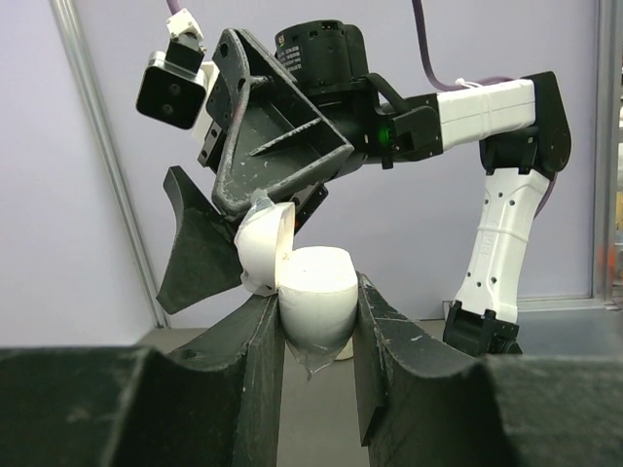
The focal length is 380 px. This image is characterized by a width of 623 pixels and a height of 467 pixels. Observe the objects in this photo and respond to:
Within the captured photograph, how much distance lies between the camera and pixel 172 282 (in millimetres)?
216

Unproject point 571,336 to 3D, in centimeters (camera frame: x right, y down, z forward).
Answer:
(44.9, 17.9, 66.1)

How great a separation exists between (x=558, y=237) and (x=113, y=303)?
987mm

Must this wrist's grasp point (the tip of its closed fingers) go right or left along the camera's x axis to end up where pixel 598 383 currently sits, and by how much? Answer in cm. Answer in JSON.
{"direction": "right", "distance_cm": 2.3}

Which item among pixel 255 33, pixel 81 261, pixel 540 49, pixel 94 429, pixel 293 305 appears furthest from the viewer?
pixel 81 261

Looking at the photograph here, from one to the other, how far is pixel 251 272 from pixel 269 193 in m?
0.065

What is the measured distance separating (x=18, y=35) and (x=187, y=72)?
720 millimetres

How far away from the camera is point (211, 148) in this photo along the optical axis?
272 millimetres

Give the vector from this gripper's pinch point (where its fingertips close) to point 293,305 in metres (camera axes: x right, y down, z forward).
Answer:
(-0.007, 0.001, -0.041)

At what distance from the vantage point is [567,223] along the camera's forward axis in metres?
0.748

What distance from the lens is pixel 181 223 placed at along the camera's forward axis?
24.8 centimetres

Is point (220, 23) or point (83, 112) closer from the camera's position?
point (220, 23)

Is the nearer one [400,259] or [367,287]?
[367,287]

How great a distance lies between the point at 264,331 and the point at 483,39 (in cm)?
77.1

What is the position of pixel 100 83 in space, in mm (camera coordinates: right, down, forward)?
(-500, -350, 872)

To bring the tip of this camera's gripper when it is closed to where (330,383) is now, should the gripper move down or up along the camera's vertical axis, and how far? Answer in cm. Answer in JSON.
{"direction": "down", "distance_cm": 23.4}

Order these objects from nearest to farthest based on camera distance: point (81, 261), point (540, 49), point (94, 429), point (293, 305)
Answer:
point (94, 429)
point (293, 305)
point (540, 49)
point (81, 261)

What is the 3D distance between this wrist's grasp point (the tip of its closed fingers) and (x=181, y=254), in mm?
117

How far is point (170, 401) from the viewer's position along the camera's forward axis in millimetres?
41

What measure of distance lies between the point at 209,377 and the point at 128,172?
3.296ft

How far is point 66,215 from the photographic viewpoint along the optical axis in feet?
2.611

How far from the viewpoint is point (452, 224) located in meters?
0.793

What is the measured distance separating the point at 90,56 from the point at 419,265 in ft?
2.881

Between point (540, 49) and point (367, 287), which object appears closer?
point (367, 287)

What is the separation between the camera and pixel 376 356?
79 mm

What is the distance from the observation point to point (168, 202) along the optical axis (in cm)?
92.8

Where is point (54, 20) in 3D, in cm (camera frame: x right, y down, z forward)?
(-56.1, -45.6, 80.4)
